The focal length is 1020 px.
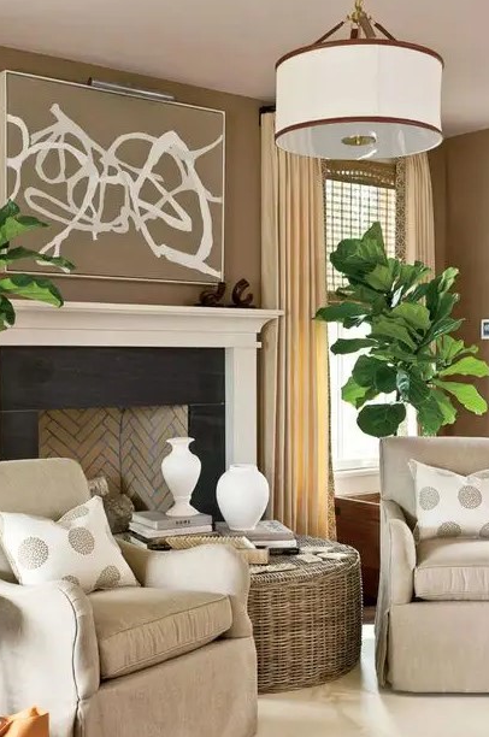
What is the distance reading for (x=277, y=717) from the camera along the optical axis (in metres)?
3.48

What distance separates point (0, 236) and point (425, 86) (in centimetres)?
174

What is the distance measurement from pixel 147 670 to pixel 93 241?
2.47m

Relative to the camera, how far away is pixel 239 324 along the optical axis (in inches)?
208

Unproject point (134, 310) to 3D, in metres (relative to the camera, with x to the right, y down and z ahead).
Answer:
(-0.52, -0.28, 4.85)

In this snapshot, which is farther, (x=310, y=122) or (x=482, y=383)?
(x=482, y=383)

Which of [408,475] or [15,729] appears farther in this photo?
[408,475]

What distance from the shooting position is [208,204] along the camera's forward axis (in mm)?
5259

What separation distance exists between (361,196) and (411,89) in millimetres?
3062

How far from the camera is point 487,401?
6180mm

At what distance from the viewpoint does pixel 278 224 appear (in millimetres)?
5491

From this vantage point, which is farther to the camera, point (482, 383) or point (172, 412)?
point (482, 383)

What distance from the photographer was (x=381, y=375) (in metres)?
4.96

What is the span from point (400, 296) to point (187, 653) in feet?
8.57

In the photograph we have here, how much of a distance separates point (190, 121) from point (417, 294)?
4.74 ft

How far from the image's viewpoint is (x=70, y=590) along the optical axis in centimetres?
283

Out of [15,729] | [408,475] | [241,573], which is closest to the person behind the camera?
[15,729]

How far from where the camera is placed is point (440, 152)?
20.8 feet

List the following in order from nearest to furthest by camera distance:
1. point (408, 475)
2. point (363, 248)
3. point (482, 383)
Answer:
point (408, 475), point (363, 248), point (482, 383)

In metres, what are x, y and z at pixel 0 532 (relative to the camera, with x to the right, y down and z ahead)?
(-0.76, 0.51, 3.21)

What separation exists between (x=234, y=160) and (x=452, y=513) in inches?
94.1

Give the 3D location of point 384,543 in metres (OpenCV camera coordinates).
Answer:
(0.55, 0.69, 3.99)

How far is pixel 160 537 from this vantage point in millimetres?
4315
